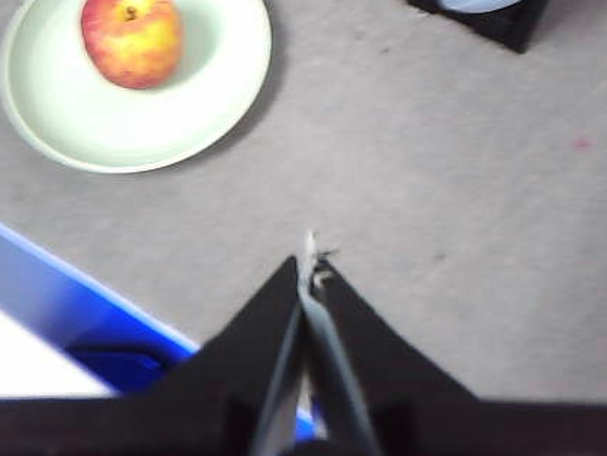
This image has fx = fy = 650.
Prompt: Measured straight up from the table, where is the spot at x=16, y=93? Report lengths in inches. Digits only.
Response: 0.9

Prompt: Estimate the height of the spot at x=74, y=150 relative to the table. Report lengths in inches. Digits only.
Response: 0.6

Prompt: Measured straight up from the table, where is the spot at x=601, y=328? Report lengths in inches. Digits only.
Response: 0.0

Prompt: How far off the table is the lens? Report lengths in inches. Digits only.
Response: 17.2

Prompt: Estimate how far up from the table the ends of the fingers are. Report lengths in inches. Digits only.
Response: 12.0

